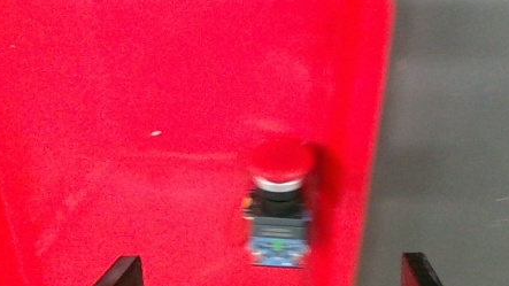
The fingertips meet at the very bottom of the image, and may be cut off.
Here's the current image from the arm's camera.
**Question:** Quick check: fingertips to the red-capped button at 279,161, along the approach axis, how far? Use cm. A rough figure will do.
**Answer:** 10 centimetres.

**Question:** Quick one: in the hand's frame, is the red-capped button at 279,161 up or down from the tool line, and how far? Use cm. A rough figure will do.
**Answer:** Up by 3 centimetres.

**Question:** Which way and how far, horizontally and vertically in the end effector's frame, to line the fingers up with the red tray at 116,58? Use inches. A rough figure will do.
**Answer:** Left by 4 inches / up by 3 inches.

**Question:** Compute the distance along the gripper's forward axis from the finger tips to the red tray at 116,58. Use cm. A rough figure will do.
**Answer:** 10 centimetres.

